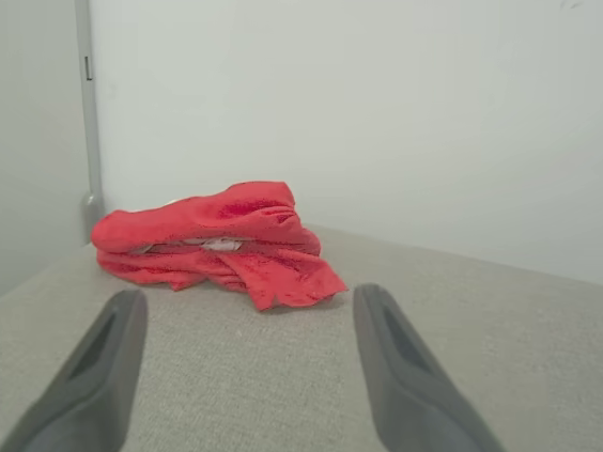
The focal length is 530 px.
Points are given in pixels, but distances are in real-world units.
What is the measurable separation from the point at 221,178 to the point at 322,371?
540 millimetres

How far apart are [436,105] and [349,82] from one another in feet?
0.390

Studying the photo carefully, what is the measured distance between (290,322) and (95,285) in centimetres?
16.6

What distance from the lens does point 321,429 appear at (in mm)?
284

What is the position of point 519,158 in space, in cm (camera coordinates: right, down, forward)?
(27.8, -8.5, 68.8)

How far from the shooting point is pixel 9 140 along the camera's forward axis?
0.690 metres

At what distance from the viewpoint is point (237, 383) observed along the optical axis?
1.021 ft

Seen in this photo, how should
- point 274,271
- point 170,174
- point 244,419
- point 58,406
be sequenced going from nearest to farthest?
point 58,406 → point 244,419 → point 274,271 → point 170,174

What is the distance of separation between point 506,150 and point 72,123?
2.068 feet

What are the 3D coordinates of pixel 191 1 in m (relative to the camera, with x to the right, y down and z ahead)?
(-0.153, -0.315, 0.748)

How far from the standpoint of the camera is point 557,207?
2.278 feet

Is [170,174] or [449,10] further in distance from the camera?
[170,174]

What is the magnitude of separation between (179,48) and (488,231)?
0.513 m

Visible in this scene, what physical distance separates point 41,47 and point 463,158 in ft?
1.948

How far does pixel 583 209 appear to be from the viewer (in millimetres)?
686

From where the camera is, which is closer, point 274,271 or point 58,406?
point 58,406

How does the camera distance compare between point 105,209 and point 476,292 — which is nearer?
point 476,292

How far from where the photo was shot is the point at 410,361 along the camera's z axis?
0.273 feet

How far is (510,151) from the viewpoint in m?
0.689

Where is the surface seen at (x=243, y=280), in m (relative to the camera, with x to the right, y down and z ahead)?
(-0.043, 0.041, 0.387)

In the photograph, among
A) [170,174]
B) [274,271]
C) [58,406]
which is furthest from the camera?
[170,174]

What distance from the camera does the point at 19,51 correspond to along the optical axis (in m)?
0.685

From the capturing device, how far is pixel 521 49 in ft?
2.132
